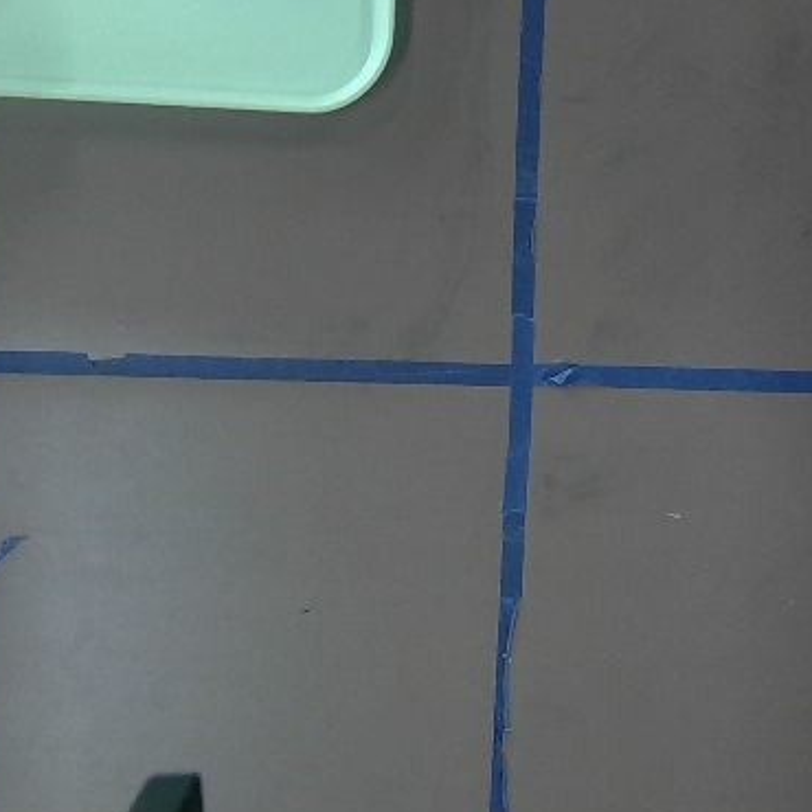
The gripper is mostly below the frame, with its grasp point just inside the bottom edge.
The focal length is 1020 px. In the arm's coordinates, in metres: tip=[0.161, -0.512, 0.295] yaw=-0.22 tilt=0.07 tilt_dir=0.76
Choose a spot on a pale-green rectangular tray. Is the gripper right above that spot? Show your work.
Pale-green rectangular tray: at (249, 3)
Spot straight below the gripper: (439, 525)
Gap right in the picture ~ -0.075 m
Gap up in the picture ~ 0.224 m
Picture right, in the arm's axes = (cos(yaw), sin(yaw)) = (cos(-0.22), sin(-0.22)) = (0.976, -0.218)
Picture up, in the arm's axes = (-sin(yaw), cos(yaw)) = (0.218, 0.976)
Move = gap right * picture right + gap up * picture up = -0.075 * (0.976, -0.218) + 0.224 * (0.218, 0.976) = (-0.024, 0.235) m
New position = tip + move = (0.161, -0.512) + (-0.024, 0.235) = (0.137, -0.277) m
Distance to move = sqrt((-0.024)**2 + 0.235**2) = 0.236 m
Lined up (within 0.02 m)? 0.236 >= 0.02, so no
